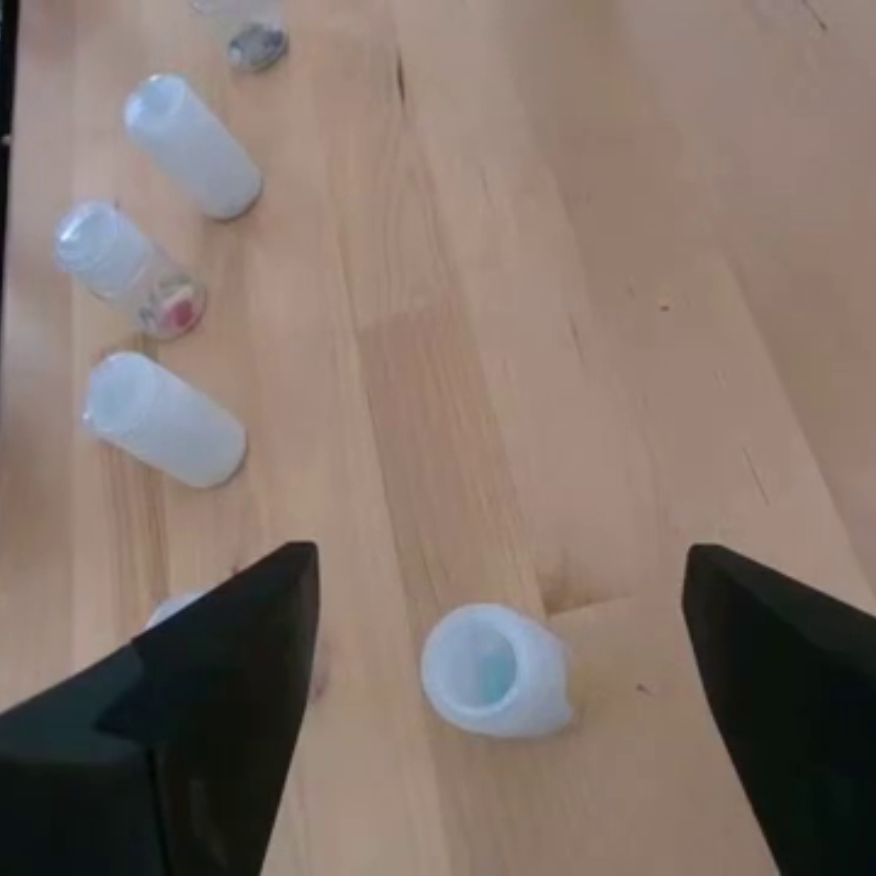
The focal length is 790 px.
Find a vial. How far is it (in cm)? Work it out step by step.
Location: (125, 268)
Endpoints: (65, 216), (188, 326)
Size in the image = sqrt((188 - 65)**2 + (326 - 216)**2) = 165 px
True size ~ 6.6 cm
Distance from the camera = focal length * true size / size in the image = 790 * 6.6 / 165 = 31.6 cm
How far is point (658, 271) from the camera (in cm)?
28.8
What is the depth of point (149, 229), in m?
0.39
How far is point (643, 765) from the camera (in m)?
0.23
